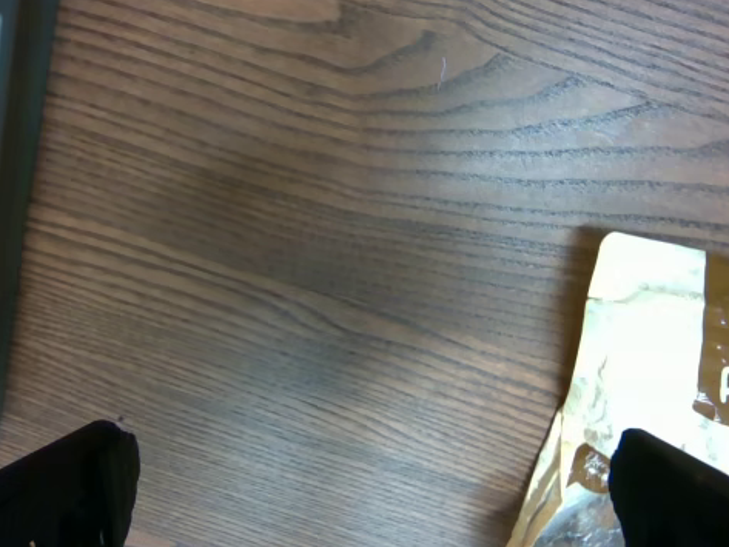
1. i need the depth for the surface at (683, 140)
8.1 in
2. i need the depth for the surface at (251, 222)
9.0 in
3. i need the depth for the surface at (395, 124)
8.4 in
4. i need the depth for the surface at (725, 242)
8.5 in
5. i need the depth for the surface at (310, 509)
10.4 in
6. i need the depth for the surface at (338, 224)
8.9 in
